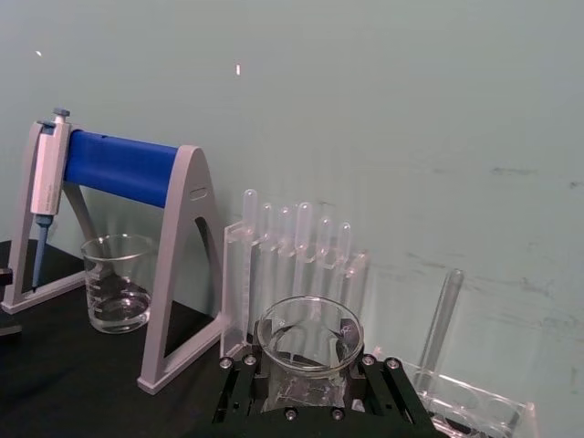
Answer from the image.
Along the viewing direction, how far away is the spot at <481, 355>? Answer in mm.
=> Somewhere near 368 mm.
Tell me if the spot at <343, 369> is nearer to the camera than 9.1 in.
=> yes
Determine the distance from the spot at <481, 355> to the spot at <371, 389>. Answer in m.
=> Straight line: 0.302 m.
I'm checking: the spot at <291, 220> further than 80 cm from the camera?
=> no
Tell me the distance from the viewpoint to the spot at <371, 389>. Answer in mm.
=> Looks like 130 mm.
